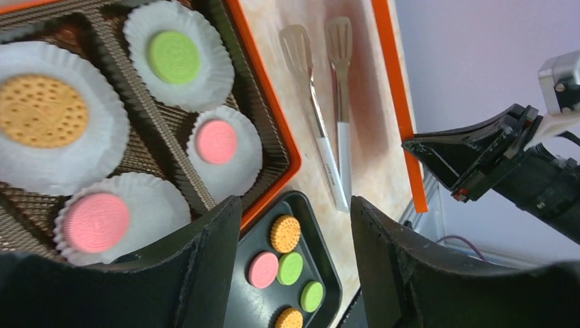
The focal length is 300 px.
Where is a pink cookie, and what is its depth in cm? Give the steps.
Location: (97, 218)
Endpoints: (96, 194), (96, 252)
Apparent size = 252 - 194 = 58 px
Real size ≈ 4.4 cm
Distance from the camera = focal length · real size / apparent size = 300 · 4.4 / 58 = 22.8 cm
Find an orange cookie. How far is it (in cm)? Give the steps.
Location: (43, 106)
Endpoints: (44, 76), (44, 147)
Apparent size = 147 - 76 = 71 px
Real size ≈ 4.7 cm
Distance from the camera = focal length · real size / apparent size = 300 · 4.7 / 71 = 19.9 cm
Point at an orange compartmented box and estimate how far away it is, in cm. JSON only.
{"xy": [75, 24], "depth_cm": 19.0}
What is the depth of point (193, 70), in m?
0.268
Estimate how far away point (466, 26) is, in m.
0.595
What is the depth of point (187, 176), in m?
0.238
